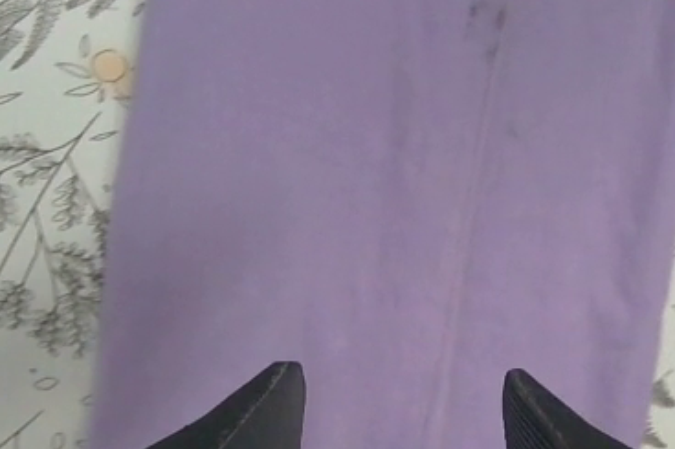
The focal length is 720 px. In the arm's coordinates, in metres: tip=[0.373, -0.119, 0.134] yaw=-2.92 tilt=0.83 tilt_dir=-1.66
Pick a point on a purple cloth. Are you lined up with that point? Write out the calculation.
Purple cloth: at (404, 158)
Spot straight below the gripper: (301, 313)
Gap right in the image: about 0.039 m
Gap up in the image: about 0.057 m
Image right, in the arm's axes = (cos(yaw), sin(yaw)) = (cos(-2.92), sin(-2.92)) = (-0.976, -0.220)
Image up, in the arm's axes = (-sin(yaw), cos(yaw)) = (0.220, -0.976)
Move = gap right * image right + gap up * image up = 0.039 * (-0.976, -0.220) + 0.057 * (0.220, -0.976) = (-0.026, -0.064) m
New position = tip + move = (0.373, -0.119) + (-0.026, -0.064) = (0.347, -0.183) m
Length of the move = sqrt((-0.026)^2 + (-0.064)^2) = 0.069 m
Lined up (within 0.02 m)? 0.069 >= 0.02, so no
